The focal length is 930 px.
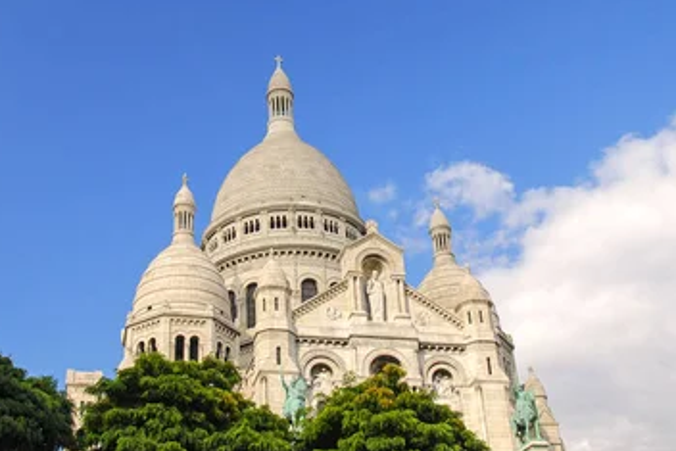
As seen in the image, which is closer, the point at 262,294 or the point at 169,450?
the point at 169,450

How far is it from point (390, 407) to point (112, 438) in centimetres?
951

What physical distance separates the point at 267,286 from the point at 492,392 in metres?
13.7

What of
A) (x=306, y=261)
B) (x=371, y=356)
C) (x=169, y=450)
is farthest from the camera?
(x=306, y=261)

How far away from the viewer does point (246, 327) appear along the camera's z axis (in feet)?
209

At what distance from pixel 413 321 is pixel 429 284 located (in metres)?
12.2

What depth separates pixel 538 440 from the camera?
4908cm

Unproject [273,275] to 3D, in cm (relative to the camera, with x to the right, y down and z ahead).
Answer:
(-367, 285, 5253)

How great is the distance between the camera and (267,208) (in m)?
70.5

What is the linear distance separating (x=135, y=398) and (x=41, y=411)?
311 centimetres

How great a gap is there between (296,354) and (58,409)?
70.3 feet

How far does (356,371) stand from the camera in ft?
168

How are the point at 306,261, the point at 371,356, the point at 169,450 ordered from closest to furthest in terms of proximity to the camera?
the point at 169,450 < the point at 371,356 < the point at 306,261

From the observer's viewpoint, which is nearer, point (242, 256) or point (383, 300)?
point (383, 300)

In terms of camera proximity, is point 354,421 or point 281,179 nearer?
point 354,421

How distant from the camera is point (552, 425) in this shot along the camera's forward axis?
6532 cm

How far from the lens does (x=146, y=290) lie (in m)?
56.1

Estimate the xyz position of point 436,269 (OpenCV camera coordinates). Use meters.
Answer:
(7.08, 3.19, 67.03)

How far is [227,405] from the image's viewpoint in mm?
30854

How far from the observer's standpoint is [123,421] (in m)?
29.5

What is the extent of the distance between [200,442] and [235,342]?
2750cm

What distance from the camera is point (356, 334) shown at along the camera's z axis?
170ft

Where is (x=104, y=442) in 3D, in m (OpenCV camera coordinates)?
(-7.49, 6.97, 29.28)
